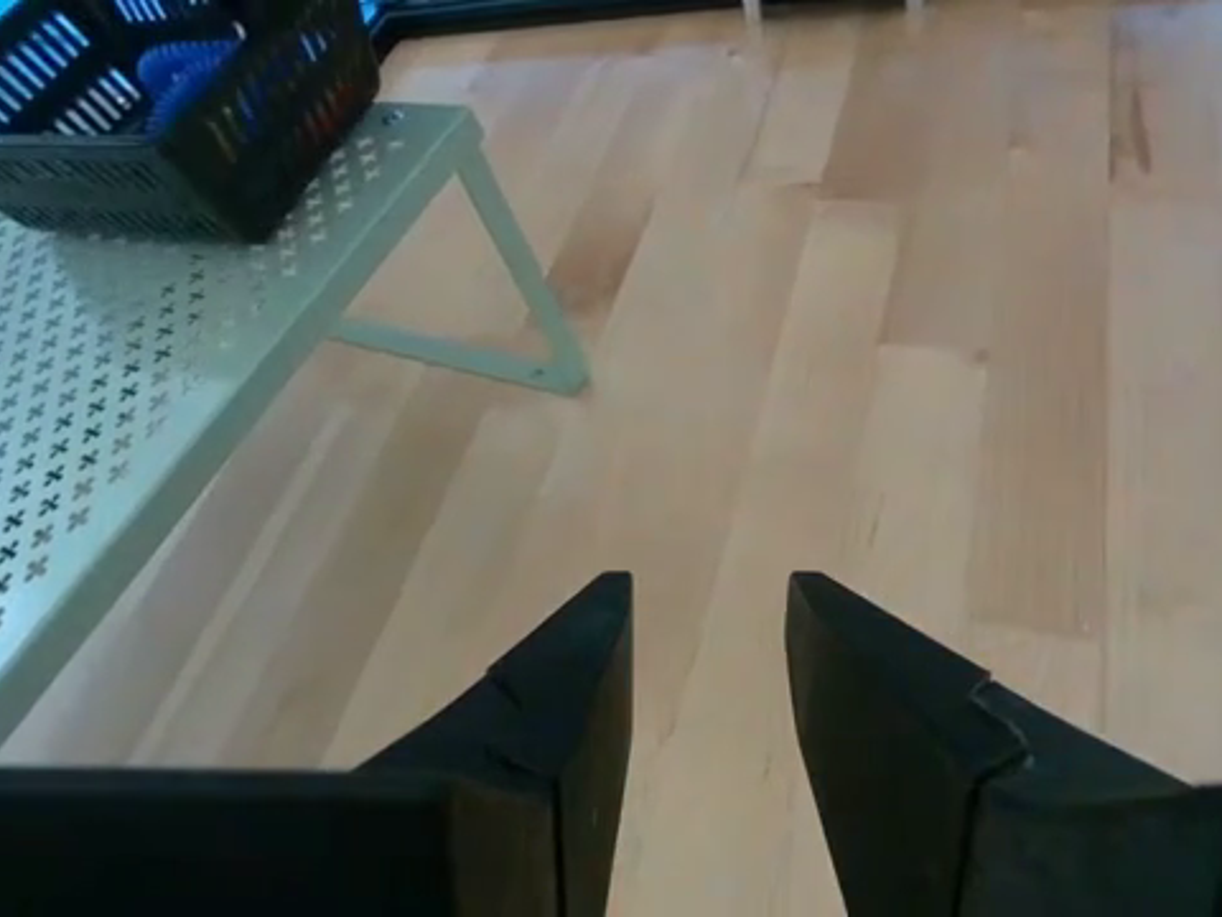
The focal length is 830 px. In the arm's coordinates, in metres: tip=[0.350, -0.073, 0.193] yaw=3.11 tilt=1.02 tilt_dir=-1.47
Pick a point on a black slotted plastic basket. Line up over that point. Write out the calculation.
Black slotted plastic basket: pixel (39, 85)
Spot straight below the gripper: (800, 896)
Offset right in the picture ≈ -0.249 m
Offset up in the picture ≈ 0.261 m
Picture right, in the arm's axes = (cos(yaw), sin(yaw)) = (cos(3.11), sin(3.11)) = (-1.000, 0.032)
Picture up, in the arm's axes = (-sin(yaw), cos(yaw)) = (-0.032, -1.000)
Move = offset right × picture right + offset up × picture up = -0.249 × (-1.000, 0.032) + 0.261 × (-0.032, -1.000) = (0.241, -0.269) m
New position = tip + move = (0.350, -0.073) + (0.241, -0.269) = (0.591, -0.342) m
Length of the move = √(0.241² + (-0.269)²) = 0.361 m
Lined up before the move (within 0.02 m)? 0.361 ≥ 0.02, so no
